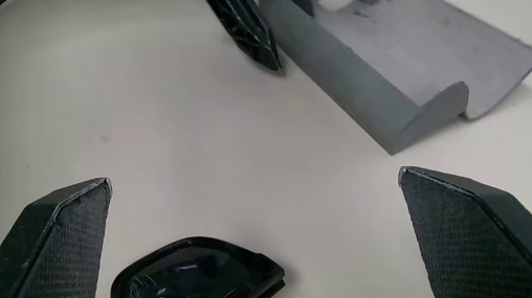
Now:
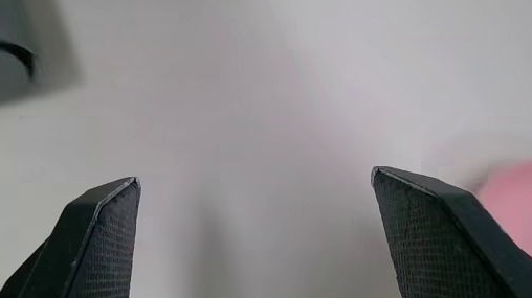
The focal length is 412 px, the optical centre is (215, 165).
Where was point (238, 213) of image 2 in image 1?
[363, 292]
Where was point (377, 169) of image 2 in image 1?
on the gripper
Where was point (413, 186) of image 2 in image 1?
on the gripper
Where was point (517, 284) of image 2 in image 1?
on the gripper
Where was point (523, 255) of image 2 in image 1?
on the gripper
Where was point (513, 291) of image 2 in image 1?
on the gripper
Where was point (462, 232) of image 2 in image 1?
on the gripper
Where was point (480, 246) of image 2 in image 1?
on the gripper
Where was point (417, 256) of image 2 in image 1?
on the gripper
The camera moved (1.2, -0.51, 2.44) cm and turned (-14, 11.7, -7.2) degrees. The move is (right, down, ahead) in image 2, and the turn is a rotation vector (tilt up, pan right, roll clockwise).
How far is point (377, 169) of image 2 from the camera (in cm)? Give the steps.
Match in image 1: it moves with the camera, so can't triangulate
Estimated depth ≈ 10.1 cm
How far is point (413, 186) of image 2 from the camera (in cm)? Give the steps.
Match in image 1: it moves with the camera, so can't triangulate
Estimated depth ≈ 8.2 cm
